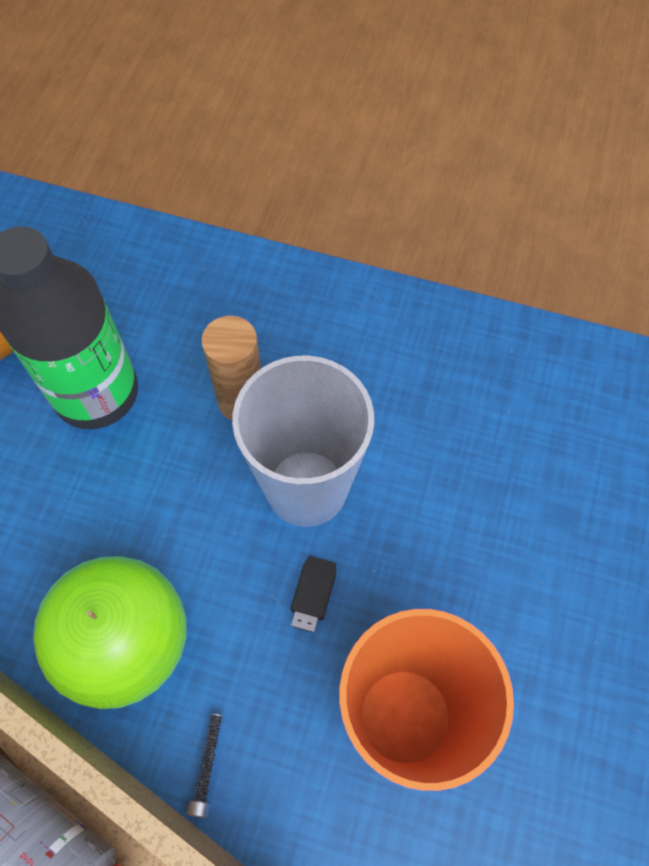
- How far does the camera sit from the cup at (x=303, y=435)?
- Close to 51.5 cm.
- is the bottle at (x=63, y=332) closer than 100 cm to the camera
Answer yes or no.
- yes
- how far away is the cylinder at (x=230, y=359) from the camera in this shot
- 47.5 cm, roughly.
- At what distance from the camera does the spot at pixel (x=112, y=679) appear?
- 41.9 cm from the camera.
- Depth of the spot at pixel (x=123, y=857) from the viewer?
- Somewhere near 44.0 cm.
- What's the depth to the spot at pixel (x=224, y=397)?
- The spot at pixel (x=224, y=397) sits about 51.8 cm away.
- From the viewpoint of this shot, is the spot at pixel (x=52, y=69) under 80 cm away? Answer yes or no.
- no
